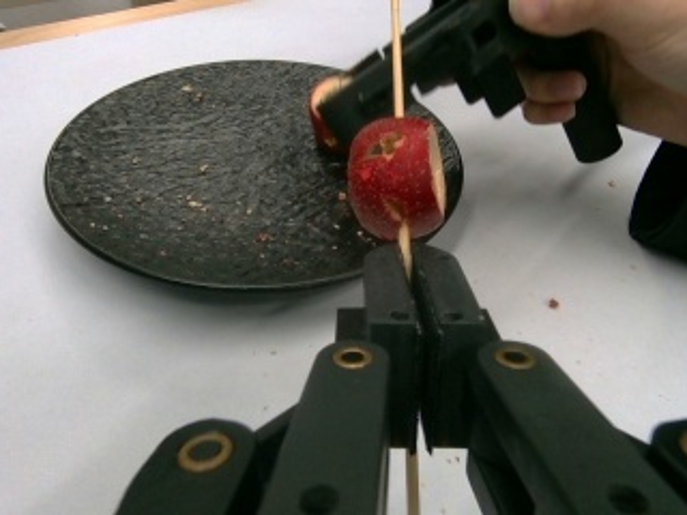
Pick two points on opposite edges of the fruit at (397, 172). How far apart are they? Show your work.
True size ≈ 2.4 cm
Edge pixels: (397, 119), (397, 237)
Size in pixels = 237 - 119 = 118 px
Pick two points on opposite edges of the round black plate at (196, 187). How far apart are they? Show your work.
True size ≈ 14.1 cm
Edge pixels: (56, 215), (340, 158)
Size in pixels = sqrt((340 - 56)^2 + (215 - 158)^2) = 290 px
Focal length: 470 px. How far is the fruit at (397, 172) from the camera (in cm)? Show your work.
Distance = focal length * true size / size in pixels = 470 * 2.4 / 118 = 9.6 cm
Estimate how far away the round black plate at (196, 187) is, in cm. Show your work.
Distance = focal length * true size / size in pixels = 470 * 14.1 / 290 = 22.9 cm
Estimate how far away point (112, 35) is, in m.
0.378
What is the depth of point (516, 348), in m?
0.072
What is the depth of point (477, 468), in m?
0.074
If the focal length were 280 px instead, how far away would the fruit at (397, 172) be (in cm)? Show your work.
Distance = focal length * true size / size in pixels = 280 * 2.4 / 118 = 5.7 cm
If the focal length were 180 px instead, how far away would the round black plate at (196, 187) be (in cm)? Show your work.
Distance = focal length * true size / size in pixels = 180 * 14.1 / 290 = 8.8 cm
